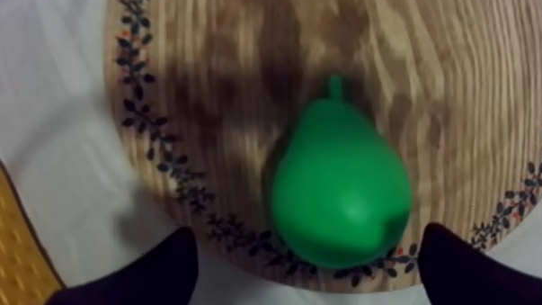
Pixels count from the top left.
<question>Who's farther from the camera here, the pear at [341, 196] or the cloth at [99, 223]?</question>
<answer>Probably the cloth.</answer>
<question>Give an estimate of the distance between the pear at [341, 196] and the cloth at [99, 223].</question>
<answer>7.1 inches</answer>
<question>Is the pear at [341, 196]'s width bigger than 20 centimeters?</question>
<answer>Nope.</answer>
